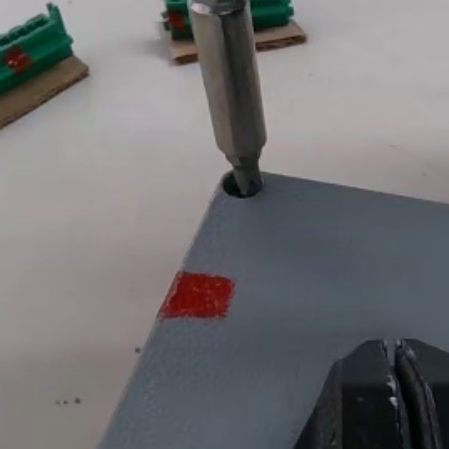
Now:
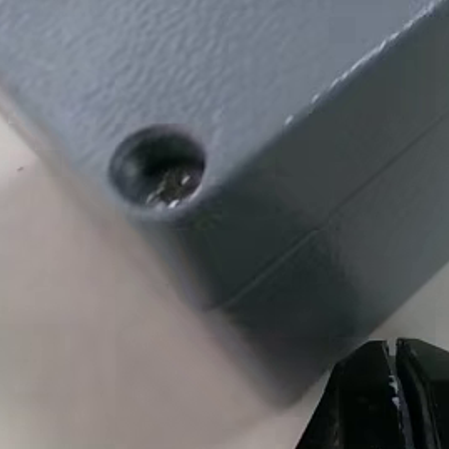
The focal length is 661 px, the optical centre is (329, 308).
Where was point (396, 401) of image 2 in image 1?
on the gripper
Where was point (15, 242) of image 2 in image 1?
out of view
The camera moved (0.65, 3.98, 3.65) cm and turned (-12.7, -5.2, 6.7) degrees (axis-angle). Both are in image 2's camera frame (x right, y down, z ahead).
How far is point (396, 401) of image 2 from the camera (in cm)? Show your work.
Same point in image 1: it moves with the camera, so can't triangulate
Depth ~ 7.7 cm
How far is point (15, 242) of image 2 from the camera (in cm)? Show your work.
Same point in image 1: out of view, so can't triangulate
Depth ~ 11.5 cm
